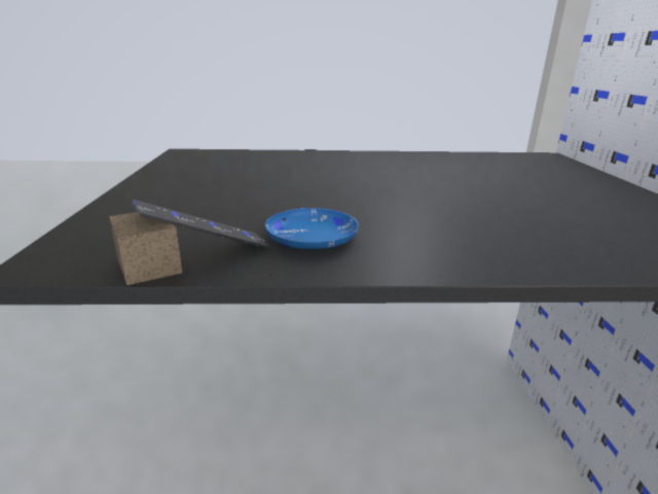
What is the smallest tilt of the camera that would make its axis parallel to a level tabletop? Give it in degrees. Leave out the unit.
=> 25
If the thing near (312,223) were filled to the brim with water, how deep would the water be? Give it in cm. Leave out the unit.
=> 2
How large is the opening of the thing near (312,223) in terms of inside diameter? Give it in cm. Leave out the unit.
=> 17
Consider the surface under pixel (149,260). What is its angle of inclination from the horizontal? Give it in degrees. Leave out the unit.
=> 90
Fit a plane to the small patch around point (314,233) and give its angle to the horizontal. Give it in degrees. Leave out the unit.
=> 0
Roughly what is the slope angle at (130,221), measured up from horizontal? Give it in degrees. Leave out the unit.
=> 0
